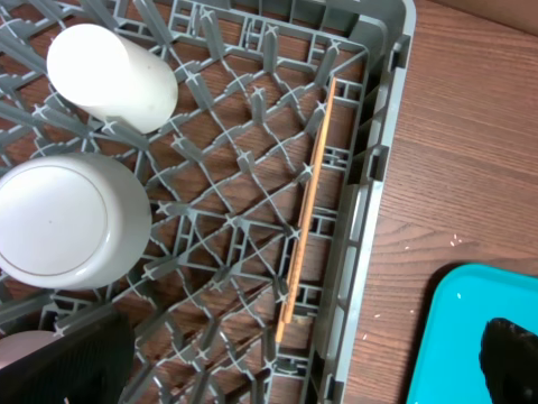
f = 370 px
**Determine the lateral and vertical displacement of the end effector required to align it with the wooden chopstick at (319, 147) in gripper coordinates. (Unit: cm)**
right 1, down 3

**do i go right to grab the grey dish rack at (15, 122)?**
no

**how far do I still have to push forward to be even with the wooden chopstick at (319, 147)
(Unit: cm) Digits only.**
25

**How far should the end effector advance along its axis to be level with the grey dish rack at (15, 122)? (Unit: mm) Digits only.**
246

